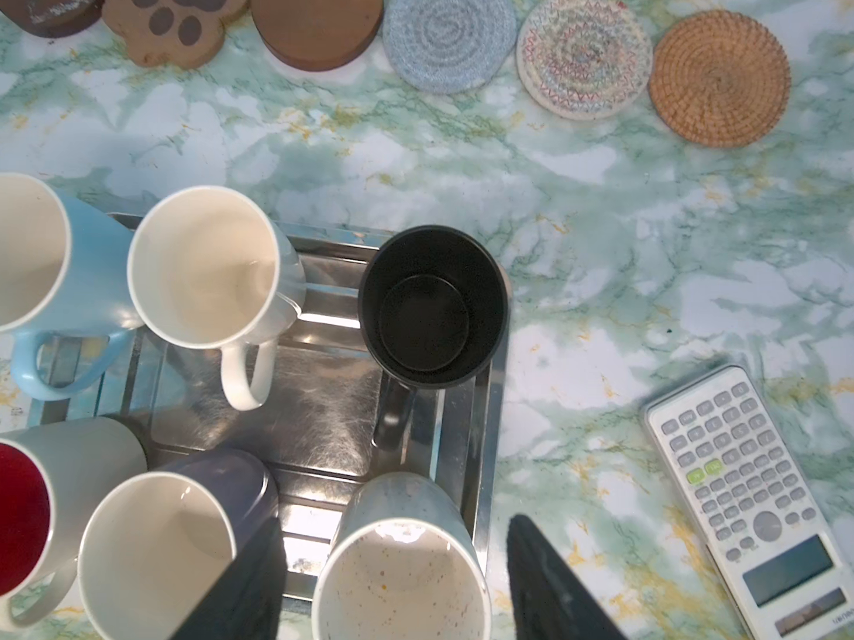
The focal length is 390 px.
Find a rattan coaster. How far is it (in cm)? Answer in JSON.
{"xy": [720, 85], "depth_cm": 31.7}
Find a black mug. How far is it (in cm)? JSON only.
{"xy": [431, 287], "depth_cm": 30.4}
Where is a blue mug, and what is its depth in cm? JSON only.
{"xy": [26, 253], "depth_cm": 25.6}
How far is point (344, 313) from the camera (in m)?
0.31
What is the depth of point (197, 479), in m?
0.21
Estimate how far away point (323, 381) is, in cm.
30.2
